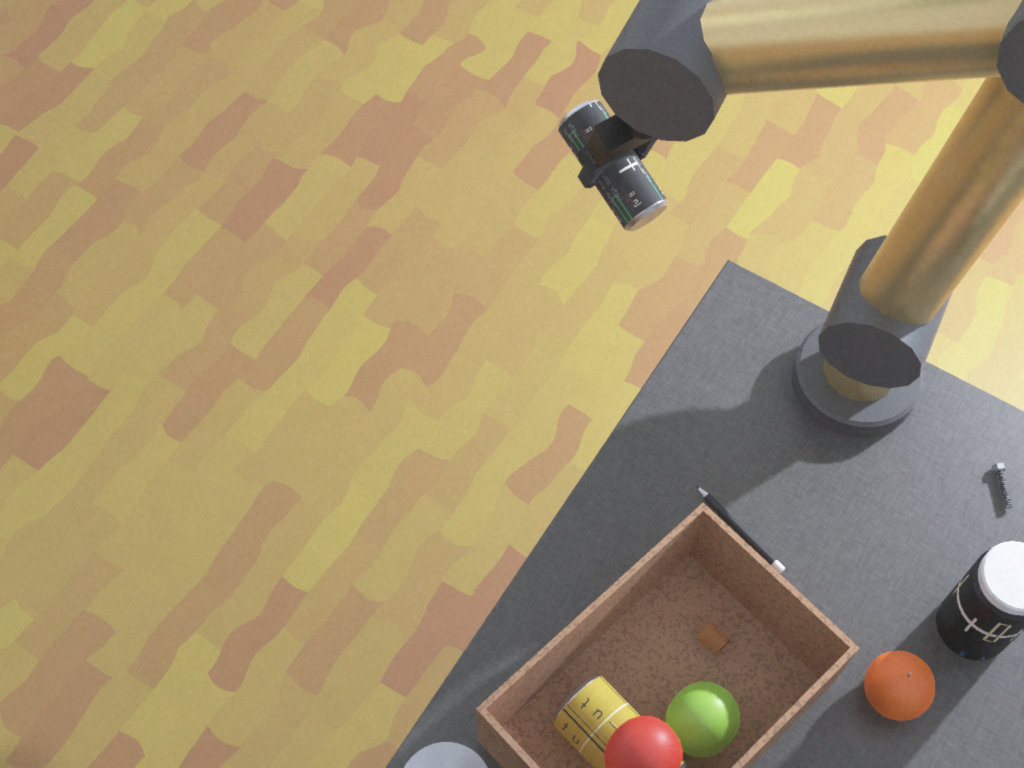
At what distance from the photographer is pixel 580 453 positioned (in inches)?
89.84

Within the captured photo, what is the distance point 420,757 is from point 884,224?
1.55m

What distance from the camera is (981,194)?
114.7cm

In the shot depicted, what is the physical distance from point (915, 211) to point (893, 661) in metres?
0.44

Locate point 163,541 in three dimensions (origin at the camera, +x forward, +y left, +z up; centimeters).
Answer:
(220.3, 56.1, -25.4)

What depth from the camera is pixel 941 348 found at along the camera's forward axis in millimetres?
2382

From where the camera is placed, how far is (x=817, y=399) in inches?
58.76

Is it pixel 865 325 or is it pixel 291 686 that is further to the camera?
pixel 291 686

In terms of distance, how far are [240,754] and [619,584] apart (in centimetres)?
96.9

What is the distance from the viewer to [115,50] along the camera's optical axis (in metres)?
2.69

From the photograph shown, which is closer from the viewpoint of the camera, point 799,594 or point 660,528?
point 799,594

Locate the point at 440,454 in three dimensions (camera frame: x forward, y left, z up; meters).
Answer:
(2.280, 0.119, -0.117)

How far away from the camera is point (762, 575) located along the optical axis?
1.32 m

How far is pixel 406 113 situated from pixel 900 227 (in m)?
1.52

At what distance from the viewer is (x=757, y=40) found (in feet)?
3.61

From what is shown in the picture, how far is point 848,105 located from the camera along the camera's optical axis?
2638 mm

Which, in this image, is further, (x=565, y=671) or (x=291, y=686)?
(x=291, y=686)
